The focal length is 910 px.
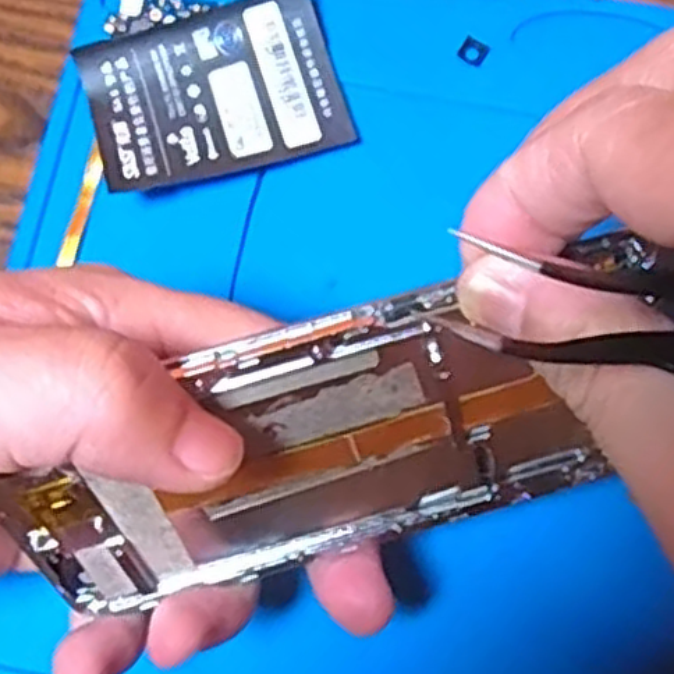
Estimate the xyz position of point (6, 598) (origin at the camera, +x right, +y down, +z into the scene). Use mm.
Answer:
(-91, 72, 260)

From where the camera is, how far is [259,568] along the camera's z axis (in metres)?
0.215

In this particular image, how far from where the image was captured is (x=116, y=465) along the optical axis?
0.156m

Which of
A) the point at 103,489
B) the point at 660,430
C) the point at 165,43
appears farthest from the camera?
the point at 165,43

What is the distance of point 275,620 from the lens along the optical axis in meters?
0.250

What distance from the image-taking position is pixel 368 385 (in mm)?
184

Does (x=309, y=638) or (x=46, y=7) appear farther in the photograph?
(x=46, y=7)

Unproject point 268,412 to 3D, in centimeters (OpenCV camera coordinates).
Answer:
(-1.4, 1.5, 18.4)

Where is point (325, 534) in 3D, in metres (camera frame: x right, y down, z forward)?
(-0.003, 0.046, 0.214)

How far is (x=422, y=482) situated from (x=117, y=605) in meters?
0.077

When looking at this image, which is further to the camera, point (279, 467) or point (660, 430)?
point (279, 467)

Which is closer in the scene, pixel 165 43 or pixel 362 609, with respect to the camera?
pixel 362 609

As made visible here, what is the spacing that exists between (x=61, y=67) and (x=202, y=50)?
1.77 inches

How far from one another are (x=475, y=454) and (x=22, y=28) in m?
0.199

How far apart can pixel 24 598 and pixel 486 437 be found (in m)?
0.142

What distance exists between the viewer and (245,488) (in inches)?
7.82

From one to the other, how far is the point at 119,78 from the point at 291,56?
52 mm

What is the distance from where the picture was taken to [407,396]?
0.615ft

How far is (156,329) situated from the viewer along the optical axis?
0.188 meters

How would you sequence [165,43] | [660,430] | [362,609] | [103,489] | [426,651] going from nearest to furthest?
[660,430] → [103,489] → [362,609] → [426,651] → [165,43]

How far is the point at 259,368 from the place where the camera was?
17.3 centimetres

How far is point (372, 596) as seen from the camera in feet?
0.710

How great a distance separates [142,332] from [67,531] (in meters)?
0.046
